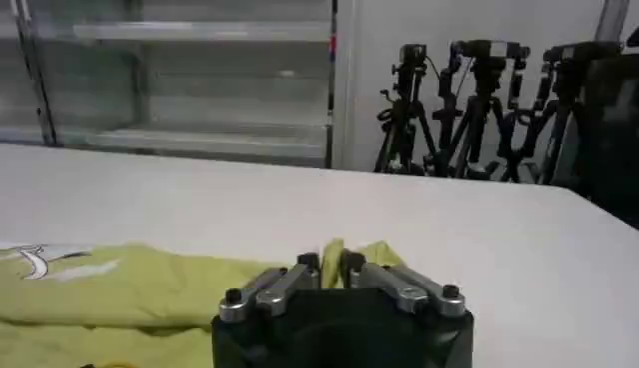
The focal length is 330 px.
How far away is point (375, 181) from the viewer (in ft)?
1.822

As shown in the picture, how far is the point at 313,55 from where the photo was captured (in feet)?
4.401

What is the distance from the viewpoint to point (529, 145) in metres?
1.242

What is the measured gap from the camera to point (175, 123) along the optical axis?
4.700ft

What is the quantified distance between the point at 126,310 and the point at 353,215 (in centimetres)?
26.4

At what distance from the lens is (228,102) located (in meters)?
1.455

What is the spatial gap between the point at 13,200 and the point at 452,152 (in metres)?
1.140

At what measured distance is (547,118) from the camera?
1.160 metres

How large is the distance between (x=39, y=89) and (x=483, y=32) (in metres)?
1.681

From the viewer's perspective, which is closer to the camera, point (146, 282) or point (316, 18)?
point (146, 282)

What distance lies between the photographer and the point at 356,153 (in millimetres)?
1589

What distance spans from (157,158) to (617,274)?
2.356ft

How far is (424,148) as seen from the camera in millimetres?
1337

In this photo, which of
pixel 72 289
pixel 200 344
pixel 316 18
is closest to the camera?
pixel 200 344

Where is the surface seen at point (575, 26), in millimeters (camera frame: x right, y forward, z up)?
(1049, 1361, 680)

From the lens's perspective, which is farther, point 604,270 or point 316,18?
point 316,18

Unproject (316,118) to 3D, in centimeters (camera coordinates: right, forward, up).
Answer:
(-3.2, 142.1, 30.8)

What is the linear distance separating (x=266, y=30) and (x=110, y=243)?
85.8 cm

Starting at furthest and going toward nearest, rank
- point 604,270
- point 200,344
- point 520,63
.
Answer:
point 520,63 > point 604,270 > point 200,344

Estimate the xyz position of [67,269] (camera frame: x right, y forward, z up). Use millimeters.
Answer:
(-222, 283, -68)

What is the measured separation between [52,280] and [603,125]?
0.938m

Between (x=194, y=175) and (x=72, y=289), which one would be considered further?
(x=194, y=175)

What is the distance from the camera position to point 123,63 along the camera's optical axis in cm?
139.6
